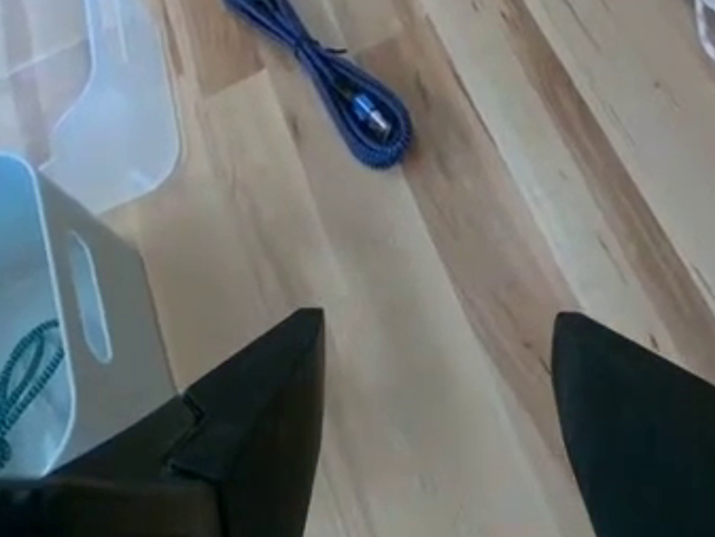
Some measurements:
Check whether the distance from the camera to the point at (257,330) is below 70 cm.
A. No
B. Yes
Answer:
B. Yes
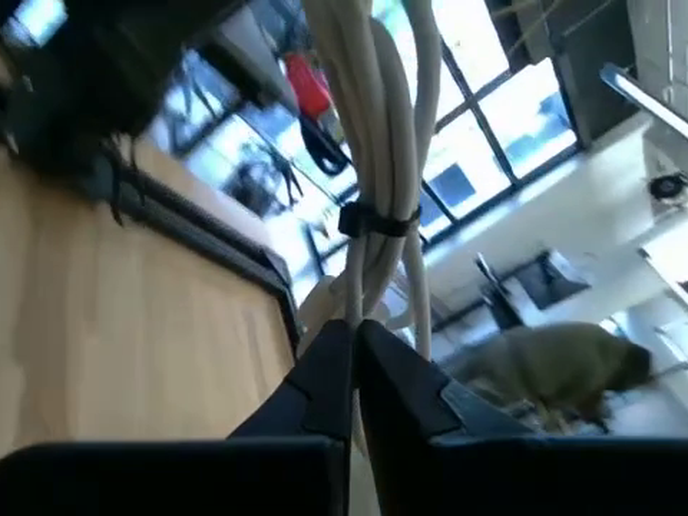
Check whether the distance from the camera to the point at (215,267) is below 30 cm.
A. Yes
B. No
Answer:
B. No
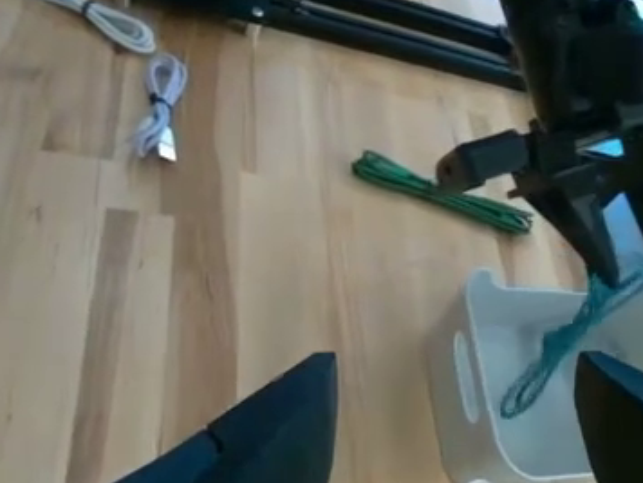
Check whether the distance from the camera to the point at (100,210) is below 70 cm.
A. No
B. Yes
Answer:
B. Yes
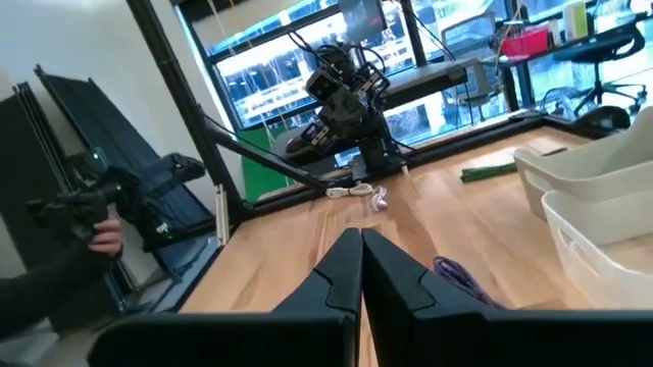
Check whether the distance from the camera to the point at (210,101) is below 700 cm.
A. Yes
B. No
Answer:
A. Yes
